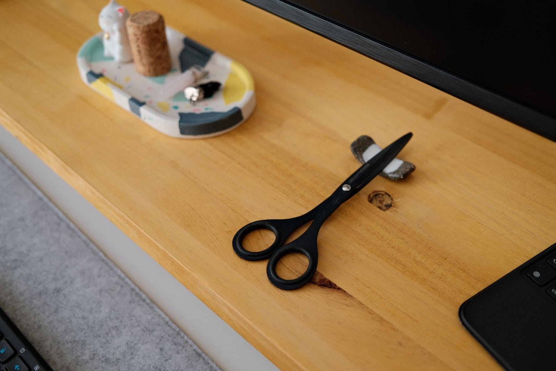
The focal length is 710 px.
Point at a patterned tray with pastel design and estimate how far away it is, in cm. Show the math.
Pixel: (176, 106)
Endpoints: (79, 69), (254, 106)
Size in the image = sqrt((254 - 79)^2 + (106 - 69)^2) = 179 px
Actual size ≈ 15.0 cm
Distance = focal length * actual size / size in the image = 710 * 15.0 / 179 = 59.5 cm
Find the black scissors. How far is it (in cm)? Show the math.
Pixel: (315, 225)
Endpoints: (247, 259), (412, 134)
Size in the image = sqrt((412 - 247)^2 + (259 - 134)^2) = 207 px
Actual size ≈ 14.8 cm
Distance = focal length * actual size / size in the image = 710 * 14.8 / 207 = 50.8 cm
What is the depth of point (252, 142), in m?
0.574
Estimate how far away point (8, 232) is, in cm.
58.7
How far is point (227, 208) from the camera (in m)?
0.527
